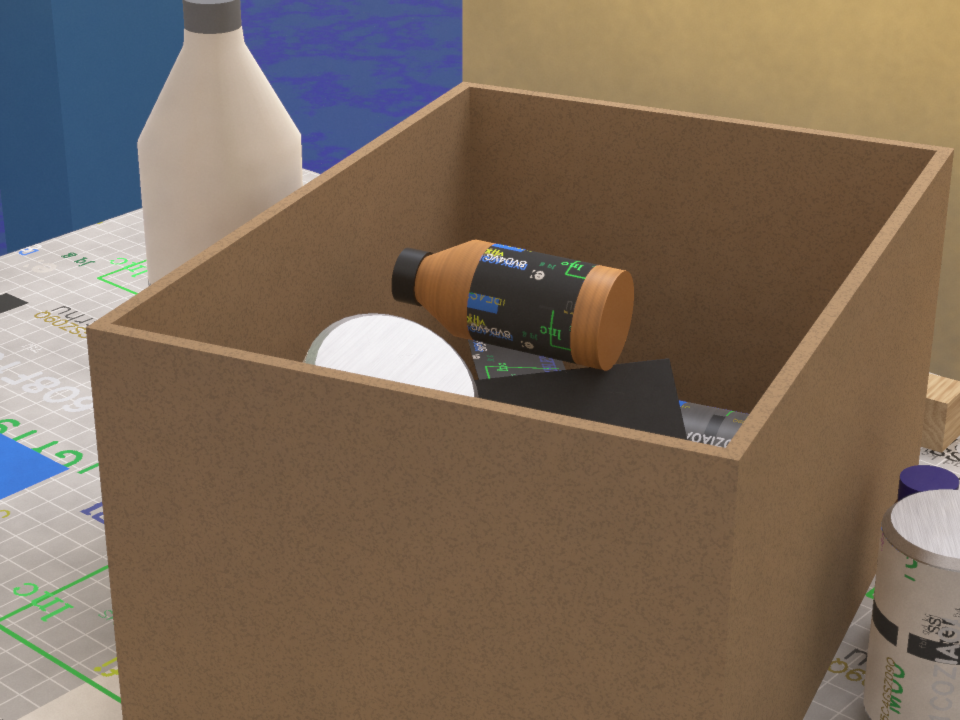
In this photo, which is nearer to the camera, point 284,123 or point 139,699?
point 139,699

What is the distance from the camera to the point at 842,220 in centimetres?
110.7

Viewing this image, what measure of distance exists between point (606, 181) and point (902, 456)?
23.9 cm

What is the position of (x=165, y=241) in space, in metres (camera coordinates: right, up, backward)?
(-0.168, 0.063, -1.033)

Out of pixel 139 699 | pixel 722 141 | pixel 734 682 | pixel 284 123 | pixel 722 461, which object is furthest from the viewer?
pixel 722 141

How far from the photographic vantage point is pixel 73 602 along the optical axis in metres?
1.055

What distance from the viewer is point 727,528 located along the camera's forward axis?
2.479ft

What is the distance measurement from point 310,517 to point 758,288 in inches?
15.85

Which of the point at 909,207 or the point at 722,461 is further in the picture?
the point at 909,207

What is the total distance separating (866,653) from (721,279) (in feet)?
0.832

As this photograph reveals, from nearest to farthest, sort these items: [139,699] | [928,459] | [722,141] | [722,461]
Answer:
[722,461] < [139,699] < [722,141] < [928,459]

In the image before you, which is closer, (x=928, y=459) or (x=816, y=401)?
(x=816, y=401)

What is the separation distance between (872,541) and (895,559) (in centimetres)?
14.9

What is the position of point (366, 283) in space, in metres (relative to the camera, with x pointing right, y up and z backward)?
(-0.064, 0.043, -1.089)

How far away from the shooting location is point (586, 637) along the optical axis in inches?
31.70

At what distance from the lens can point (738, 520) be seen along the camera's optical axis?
75.8 centimetres

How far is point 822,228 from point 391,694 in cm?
41.2

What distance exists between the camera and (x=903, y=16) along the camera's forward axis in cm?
153.3

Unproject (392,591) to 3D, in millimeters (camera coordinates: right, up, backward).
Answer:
(-38, -101, -839)

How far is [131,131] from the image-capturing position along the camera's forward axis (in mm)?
2858

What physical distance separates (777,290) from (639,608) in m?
0.397

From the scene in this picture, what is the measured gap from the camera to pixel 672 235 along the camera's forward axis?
3.791 feet

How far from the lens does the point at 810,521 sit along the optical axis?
0.889 metres
